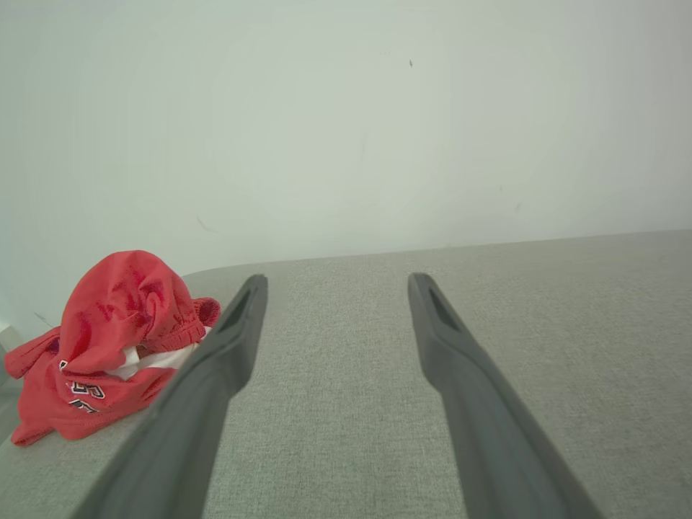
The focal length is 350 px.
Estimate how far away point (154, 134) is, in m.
0.616
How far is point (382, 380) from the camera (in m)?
0.285
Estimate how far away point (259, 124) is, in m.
0.597
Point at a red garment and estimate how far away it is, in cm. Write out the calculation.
Pixel: (130, 308)
Edges: (15, 442), (179, 276)
Size in pixels = √((179 - 15)² + (442 - 276)²) = 233 px
Actual size ≈ 19.9 cm
Depth = focal length · actual size / size in pixels = 350 · 19.9 / 233 = 29.9 cm
